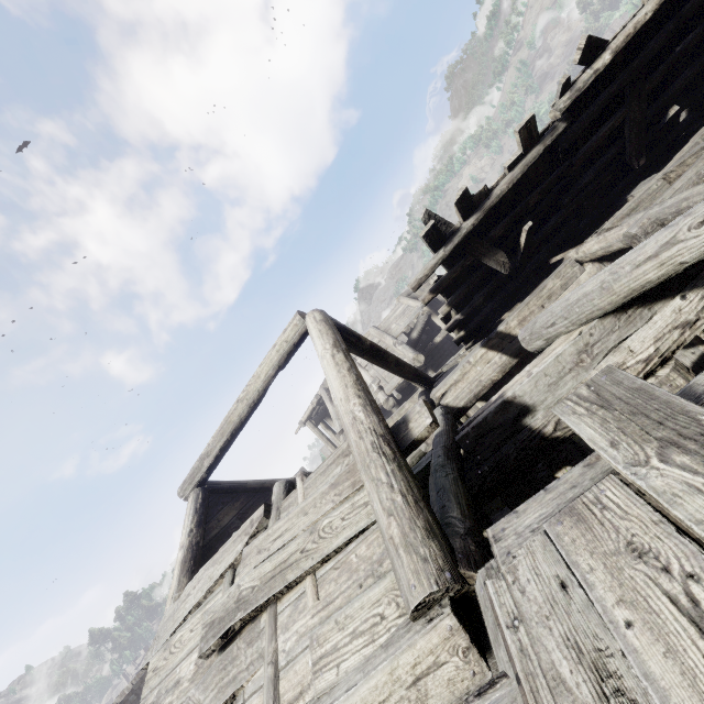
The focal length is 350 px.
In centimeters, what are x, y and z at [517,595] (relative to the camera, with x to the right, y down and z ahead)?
(88, 130, 187)

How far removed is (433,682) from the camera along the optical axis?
217 centimetres

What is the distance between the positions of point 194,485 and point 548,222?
1008cm

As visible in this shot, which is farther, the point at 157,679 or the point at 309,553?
the point at 157,679

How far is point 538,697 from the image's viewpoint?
149 centimetres

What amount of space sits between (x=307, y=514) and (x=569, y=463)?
384 inches

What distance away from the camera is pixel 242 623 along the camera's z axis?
11.8ft

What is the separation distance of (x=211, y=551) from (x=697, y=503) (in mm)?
7495

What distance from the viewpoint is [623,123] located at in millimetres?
7480

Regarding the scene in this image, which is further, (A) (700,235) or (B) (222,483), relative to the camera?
(B) (222,483)

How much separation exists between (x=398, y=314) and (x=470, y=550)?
17.4 m

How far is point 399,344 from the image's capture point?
1664cm

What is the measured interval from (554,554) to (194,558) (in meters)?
6.40

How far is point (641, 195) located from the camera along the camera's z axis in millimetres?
7234

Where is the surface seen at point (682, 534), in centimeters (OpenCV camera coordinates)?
(139, 77, 148)

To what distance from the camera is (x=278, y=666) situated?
311cm

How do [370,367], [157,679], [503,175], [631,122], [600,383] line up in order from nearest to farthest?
1. [600,383]
2. [157,679]
3. [503,175]
4. [631,122]
5. [370,367]

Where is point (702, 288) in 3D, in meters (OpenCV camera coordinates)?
(3.73, -0.67, 3.75)

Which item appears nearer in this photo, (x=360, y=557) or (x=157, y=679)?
(x=360, y=557)

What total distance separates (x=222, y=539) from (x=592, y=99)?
441 inches

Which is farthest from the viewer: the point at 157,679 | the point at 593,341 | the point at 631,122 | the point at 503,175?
the point at 631,122

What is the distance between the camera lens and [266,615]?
11.7 feet

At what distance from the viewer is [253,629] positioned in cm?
358
